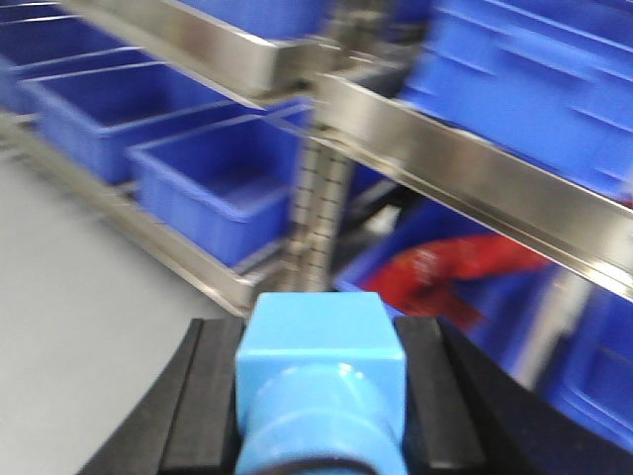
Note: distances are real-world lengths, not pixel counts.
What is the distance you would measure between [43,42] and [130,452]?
2061 millimetres

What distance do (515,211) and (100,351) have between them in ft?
3.826

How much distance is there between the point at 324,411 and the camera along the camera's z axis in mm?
86

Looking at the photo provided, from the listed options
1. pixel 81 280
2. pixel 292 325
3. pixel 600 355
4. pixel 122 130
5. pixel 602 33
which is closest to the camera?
pixel 292 325

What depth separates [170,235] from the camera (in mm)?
1233

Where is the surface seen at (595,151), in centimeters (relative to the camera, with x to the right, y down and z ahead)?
(33.9, -8.4, 59.6)

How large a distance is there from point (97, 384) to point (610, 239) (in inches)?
48.00

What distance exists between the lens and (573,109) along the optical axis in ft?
1.919

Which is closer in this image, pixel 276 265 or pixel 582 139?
pixel 582 139

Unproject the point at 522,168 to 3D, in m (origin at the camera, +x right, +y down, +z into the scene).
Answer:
(0.270, -0.069, 0.638)

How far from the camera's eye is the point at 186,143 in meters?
1.325

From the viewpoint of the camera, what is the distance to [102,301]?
4.889 feet

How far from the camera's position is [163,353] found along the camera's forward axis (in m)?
1.379

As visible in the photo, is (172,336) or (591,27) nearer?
(591,27)

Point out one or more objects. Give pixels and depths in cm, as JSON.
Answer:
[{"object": "light blue block", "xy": [318, 380], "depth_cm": 9.4}]

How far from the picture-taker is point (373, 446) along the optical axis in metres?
0.081

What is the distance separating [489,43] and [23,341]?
4.464 ft

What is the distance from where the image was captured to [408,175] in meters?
0.732
